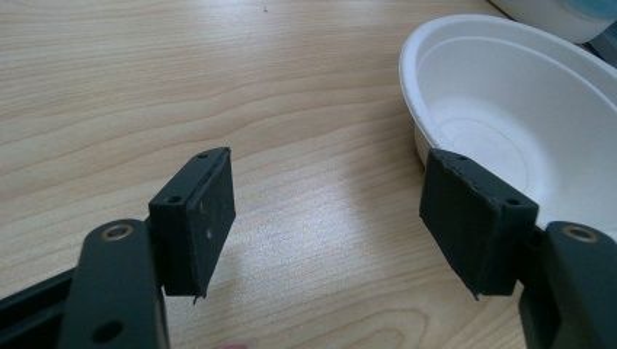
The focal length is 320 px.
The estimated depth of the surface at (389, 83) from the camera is 20.4 centimetres.
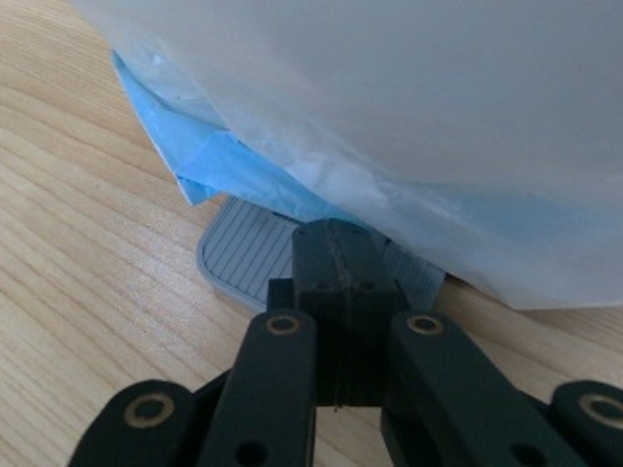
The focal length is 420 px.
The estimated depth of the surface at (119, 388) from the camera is 11.4 centimetres.
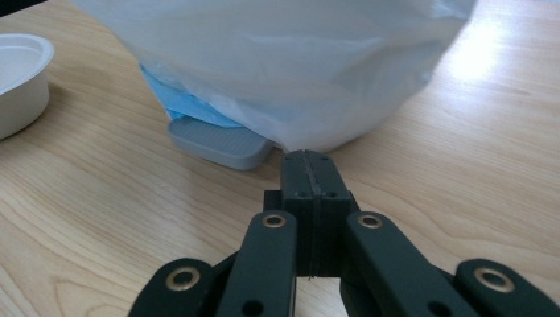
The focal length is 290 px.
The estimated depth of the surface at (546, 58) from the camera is 26.3 centimetres.
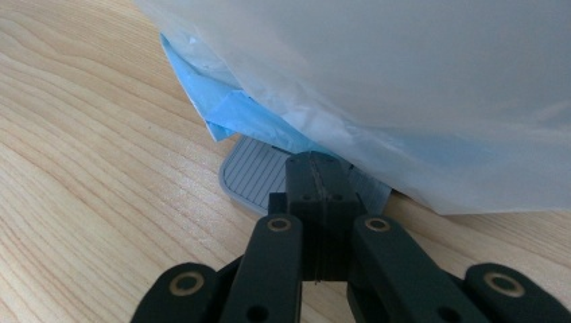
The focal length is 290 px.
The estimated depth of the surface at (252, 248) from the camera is 6.2 centimetres.
